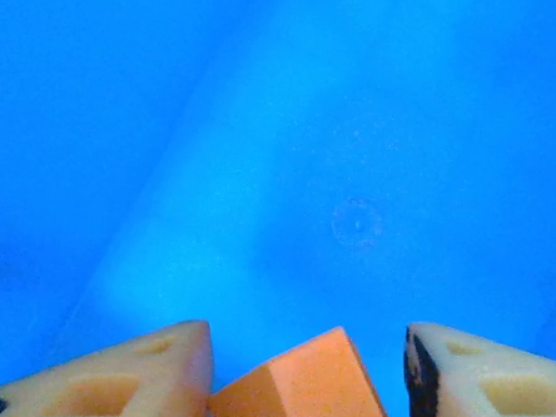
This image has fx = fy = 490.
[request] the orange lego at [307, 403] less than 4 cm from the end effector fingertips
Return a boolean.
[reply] true
